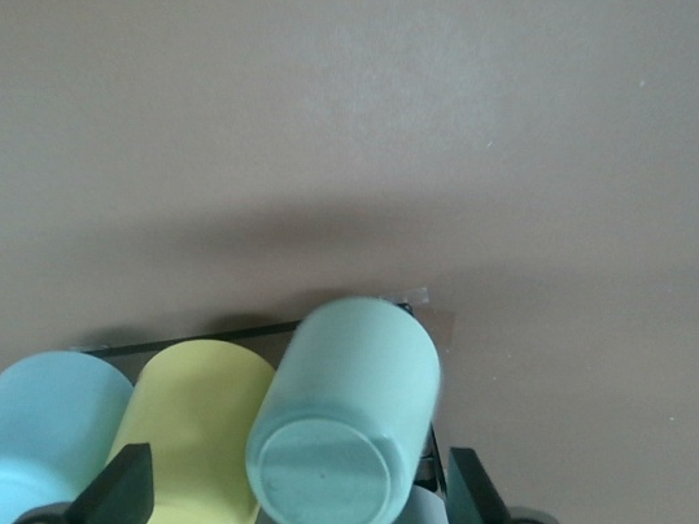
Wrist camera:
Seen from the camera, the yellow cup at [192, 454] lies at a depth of 18.1 cm.
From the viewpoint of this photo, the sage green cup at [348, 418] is 17.0 cm away.
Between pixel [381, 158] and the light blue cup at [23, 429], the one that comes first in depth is the light blue cup at [23, 429].
